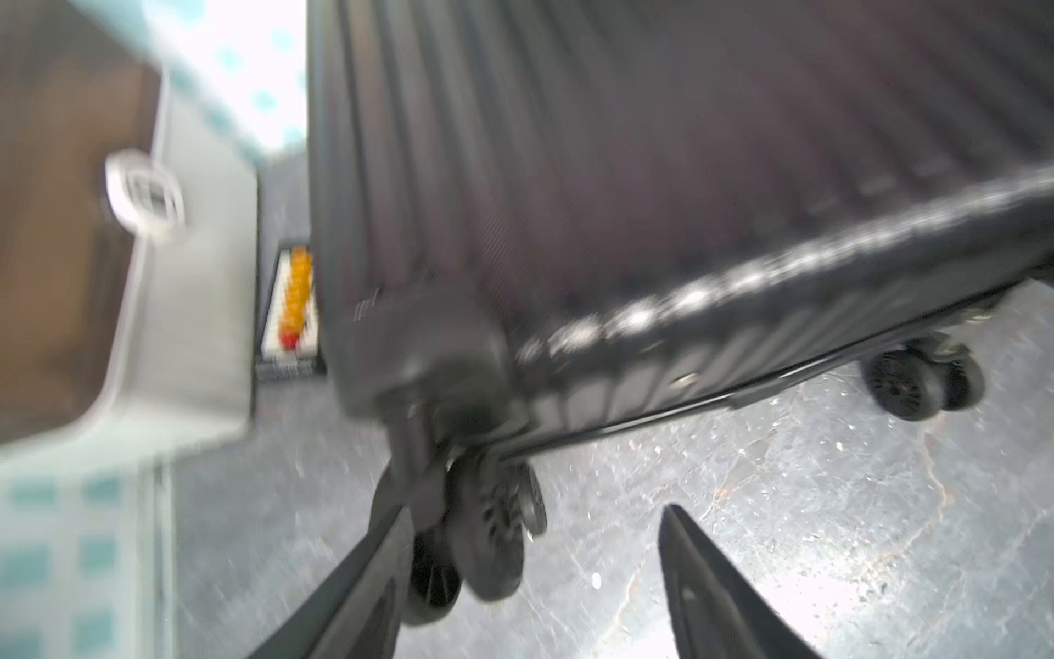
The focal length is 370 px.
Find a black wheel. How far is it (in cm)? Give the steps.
Location: (906, 383)
Edge pixels: (879, 404), (932, 365)
Apparent size = √((932 − 879)² + (404 − 365)²) = 66 px
Actual size ≈ 4.8 cm
Depth = focal length × actual size ÷ apparent size = 370 × 4.8 ÷ 66 = 26.9 cm
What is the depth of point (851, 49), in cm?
15.0
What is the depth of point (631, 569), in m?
0.287
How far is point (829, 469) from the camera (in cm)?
29.8
